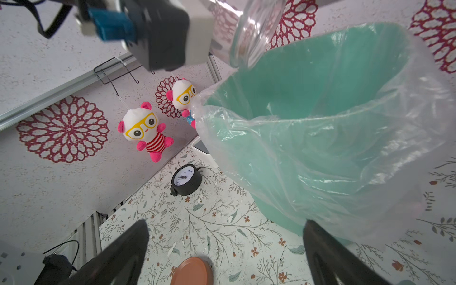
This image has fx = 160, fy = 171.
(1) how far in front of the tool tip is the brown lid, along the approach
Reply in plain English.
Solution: Roughly 10.5 centimeters.
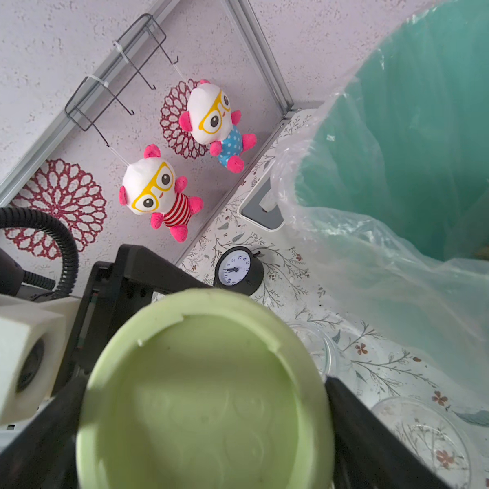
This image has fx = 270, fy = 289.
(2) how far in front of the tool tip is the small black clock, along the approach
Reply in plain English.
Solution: Roughly 37.5 centimeters.
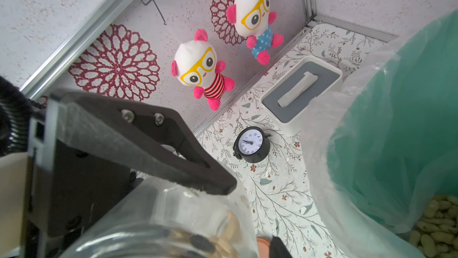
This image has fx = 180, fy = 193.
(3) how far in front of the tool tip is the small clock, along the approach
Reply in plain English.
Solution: Roughly 36.0 centimeters.
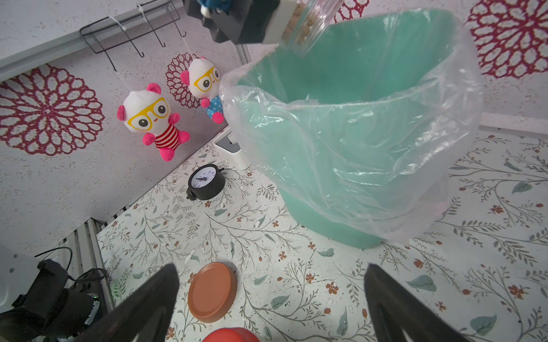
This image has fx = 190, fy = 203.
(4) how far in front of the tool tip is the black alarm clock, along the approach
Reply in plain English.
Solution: Roughly 36.7 centimeters.
